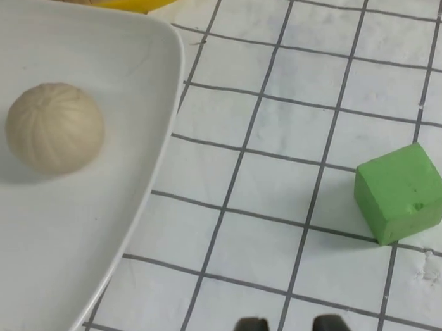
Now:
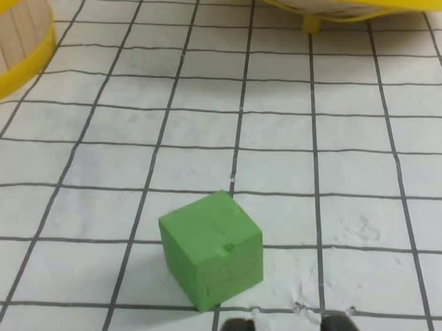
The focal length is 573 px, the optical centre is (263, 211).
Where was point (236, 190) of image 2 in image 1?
[423, 120]
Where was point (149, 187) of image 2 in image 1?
[340, 106]
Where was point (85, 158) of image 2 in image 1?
[284, 66]
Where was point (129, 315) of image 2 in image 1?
[320, 237]
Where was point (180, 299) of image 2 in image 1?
[364, 231]
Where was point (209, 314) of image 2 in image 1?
[388, 248]
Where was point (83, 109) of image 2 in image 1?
[282, 4]
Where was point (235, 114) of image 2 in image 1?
[432, 22]
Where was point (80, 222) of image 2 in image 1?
[280, 137]
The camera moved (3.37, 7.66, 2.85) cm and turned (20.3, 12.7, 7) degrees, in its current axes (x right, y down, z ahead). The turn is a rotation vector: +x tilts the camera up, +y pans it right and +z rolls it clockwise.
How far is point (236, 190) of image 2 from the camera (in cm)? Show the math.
In image 1: (423, 120)
Lens distortion: small
With the camera's turn undone = (423, 120) rotated by (-20.3, -12.7, -7) degrees = (292, 314)
Disparity in y = 314 - 190 = 124 px
Pixels from centre = 314 - 211 = 103 px
Depth = (focal length * move down - pixels from centre * move ahead) / disparity = (573 * 7.66 - 103 * 2.85) / 124 = (4389.18 - 293.55) / 124 = 4095.63 / 124 = 33.0 cm
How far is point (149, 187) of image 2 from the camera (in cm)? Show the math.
In image 1: (340, 106)
Lens distortion: small
With the camera's turn undone = (340, 106) rotated by (-20.3, -12.7, -7) degrees = (211, 311)
Disparity in y = 311 - 187 = 124 px
Pixels from centre = 311 - 211 = 100 px
Depth = (focal length * move down - pixels from centre * move ahead) / disparity = (573 * 7.66 - 100 * 2.85) / 124 = (4389.18 - 285) / 124 = 4104.18 / 124 = 33.1 cm
